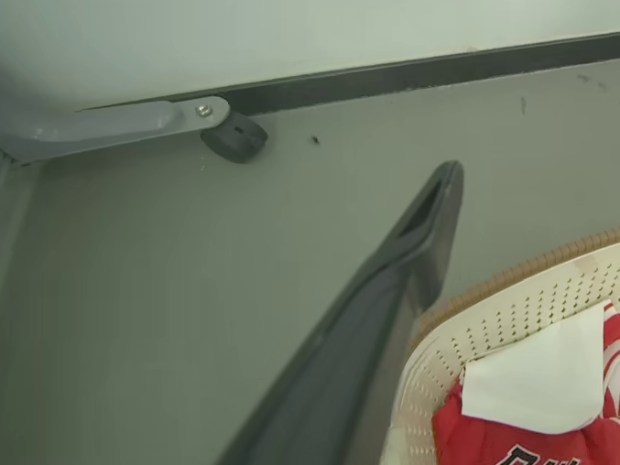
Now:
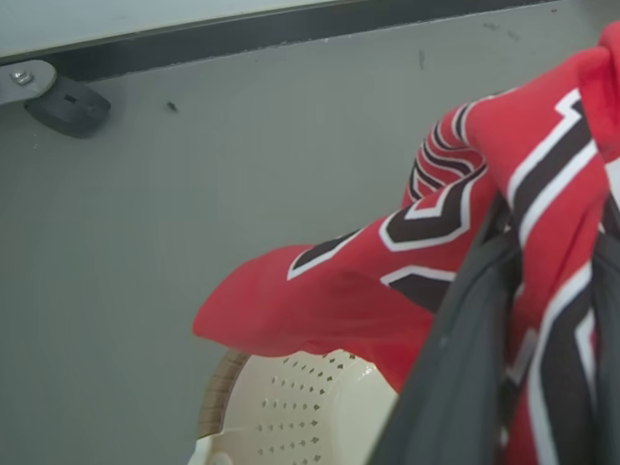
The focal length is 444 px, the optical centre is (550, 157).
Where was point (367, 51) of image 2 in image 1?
[477, 98]
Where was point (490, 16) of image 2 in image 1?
[584, 68]
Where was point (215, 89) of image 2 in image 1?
[350, 126]
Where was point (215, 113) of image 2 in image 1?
[350, 147]
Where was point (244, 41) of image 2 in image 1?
[376, 87]
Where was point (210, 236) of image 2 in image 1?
[343, 253]
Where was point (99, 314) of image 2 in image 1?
[249, 315]
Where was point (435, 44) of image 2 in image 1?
[535, 92]
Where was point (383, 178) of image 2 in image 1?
[489, 210]
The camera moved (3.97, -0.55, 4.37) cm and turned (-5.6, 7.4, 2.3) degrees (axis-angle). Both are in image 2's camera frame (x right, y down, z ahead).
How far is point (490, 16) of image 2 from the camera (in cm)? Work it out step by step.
Same point in image 1: (584, 68)
Lens distortion: small
With the camera's turn undone = (584, 68) rotated by (5.6, -7.4, -2.3) degrees = (522, 22)
Parallax in x = 522 − 490 = 32 px
Pixels from centre = 522 − 550 = -28 px
Depth = (focal length × move right − pixels from centre × move ahead) / parallax = (444 × 3.97 − (-28) × 4.37) / 32 = (1762.68 − (-122.36)) / 32 = 1885.04 / 32 = 58.9 cm
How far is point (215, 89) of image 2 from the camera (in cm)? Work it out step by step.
Same point in image 1: (350, 126)
Lens distortion: too large to triangulate
Depth ≈ 46.3 cm
